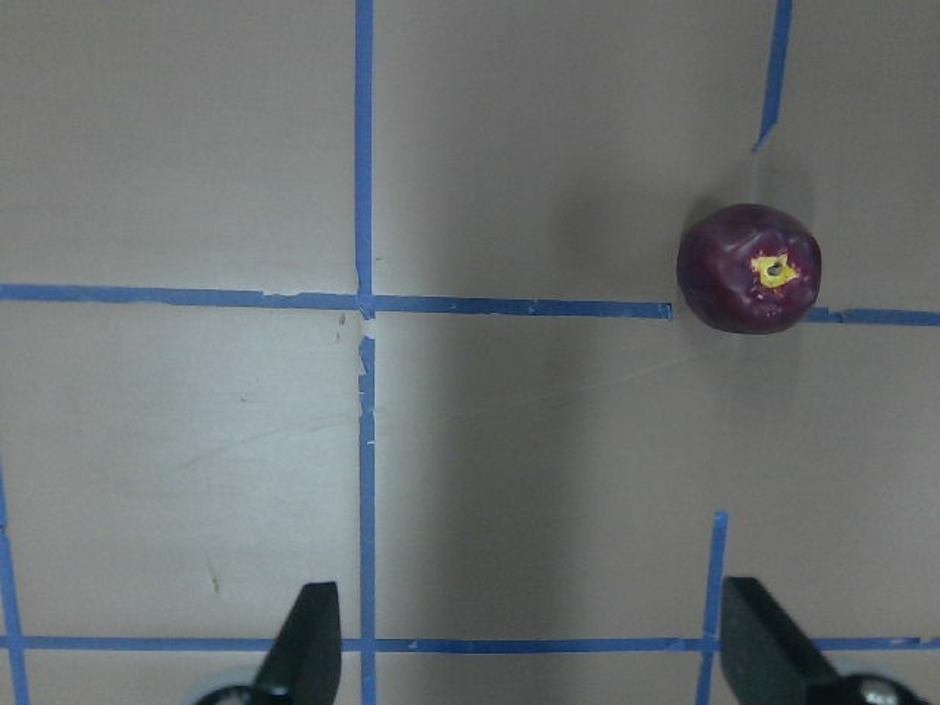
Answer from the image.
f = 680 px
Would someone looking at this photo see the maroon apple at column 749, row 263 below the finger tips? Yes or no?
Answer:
No.
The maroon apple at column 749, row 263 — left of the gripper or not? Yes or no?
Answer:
No.
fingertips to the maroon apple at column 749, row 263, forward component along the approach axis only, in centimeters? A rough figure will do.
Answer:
21
